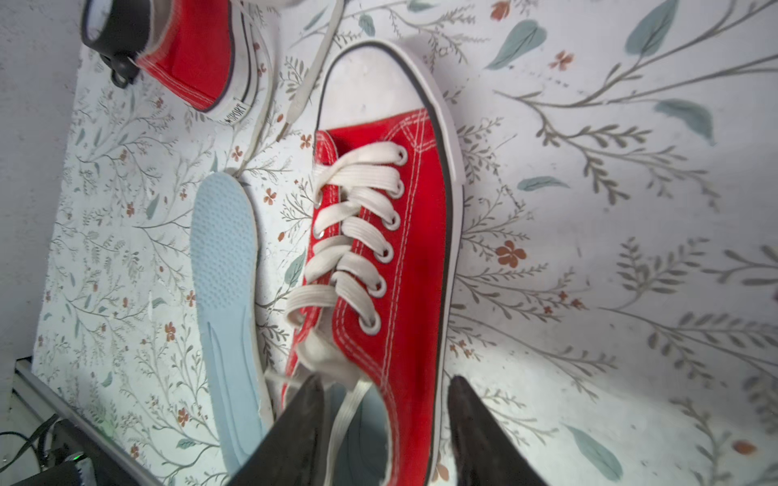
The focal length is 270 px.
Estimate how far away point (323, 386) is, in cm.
10.2
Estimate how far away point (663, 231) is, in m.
0.125
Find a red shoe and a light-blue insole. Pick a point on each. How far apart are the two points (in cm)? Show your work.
Red shoe: at (368, 306), depth ~ 10.7 cm
Light-blue insole: at (223, 241), depth ~ 24.3 cm
Difference in the image plane ~ 14.0 cm
Depth difference = 24.3 - 10.7 = 13.6 cm
Total distance = sqrt(difference in the image plane**2 + depth difference**2) = sqrt(14.0**2 + 13.6**2) = 19.5 cm
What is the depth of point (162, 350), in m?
0.281
